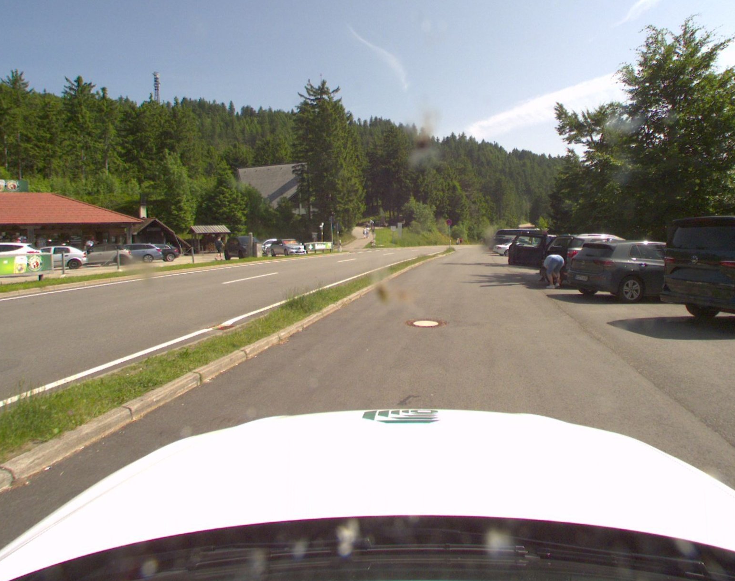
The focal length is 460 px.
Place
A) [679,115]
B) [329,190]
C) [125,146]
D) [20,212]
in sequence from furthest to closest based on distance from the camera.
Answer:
[125,146]
[329,190]
[20,212]
[679,115]

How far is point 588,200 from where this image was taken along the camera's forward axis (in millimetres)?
23359

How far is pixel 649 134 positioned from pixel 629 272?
34.1 ft

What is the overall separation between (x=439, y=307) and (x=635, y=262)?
15.6 ft

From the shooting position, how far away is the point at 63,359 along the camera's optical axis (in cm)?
601

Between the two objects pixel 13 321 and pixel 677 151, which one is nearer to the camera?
pixel 13 321

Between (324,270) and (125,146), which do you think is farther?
(125,146)

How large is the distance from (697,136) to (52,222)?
143ft

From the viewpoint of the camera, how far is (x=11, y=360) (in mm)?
6027

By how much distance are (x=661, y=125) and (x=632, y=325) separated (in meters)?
13.1

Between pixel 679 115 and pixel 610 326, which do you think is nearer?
pixel 610 326

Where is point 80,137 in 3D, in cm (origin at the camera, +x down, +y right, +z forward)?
(-2300, -4318, 7048)

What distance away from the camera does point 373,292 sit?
12.4 meters

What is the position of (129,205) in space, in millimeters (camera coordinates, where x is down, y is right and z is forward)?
(-9277, -25734, 51374)

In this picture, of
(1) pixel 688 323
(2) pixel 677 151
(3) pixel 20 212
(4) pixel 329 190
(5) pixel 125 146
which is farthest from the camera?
(5) pixel 125 146

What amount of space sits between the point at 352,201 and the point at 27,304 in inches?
1974

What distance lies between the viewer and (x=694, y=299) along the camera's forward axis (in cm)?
771

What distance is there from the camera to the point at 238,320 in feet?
27.7

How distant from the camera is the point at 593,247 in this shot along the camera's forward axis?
1095 cm

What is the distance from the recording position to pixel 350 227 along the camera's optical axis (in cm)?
6861

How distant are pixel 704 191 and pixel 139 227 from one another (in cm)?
4542

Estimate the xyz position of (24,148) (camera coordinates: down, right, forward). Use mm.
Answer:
(-21626, -52072, 71718)

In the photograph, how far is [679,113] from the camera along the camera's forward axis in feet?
48.6
